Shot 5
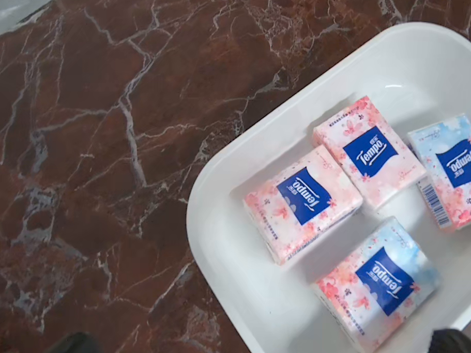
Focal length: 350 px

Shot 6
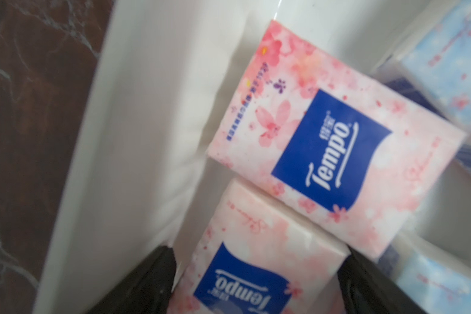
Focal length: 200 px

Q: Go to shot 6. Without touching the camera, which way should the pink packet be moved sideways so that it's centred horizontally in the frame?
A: left
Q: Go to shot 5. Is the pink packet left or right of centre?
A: right
